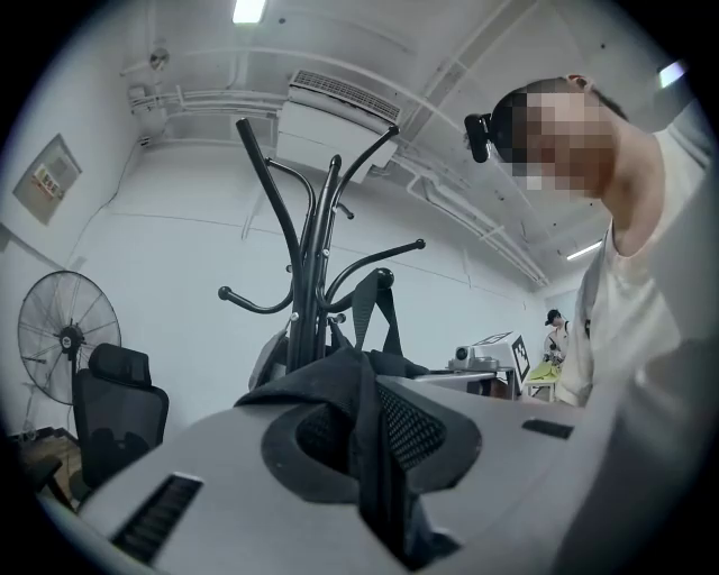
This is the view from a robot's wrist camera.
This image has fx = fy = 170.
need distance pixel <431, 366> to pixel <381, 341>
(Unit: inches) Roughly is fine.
approximately 24 in

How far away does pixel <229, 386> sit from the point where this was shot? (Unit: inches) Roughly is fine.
approximately 32 in

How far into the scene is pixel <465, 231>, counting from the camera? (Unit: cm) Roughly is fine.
approximately 244 cm

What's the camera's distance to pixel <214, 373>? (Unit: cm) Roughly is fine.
approximately 79 cm

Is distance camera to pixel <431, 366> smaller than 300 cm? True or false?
true

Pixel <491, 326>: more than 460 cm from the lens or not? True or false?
false

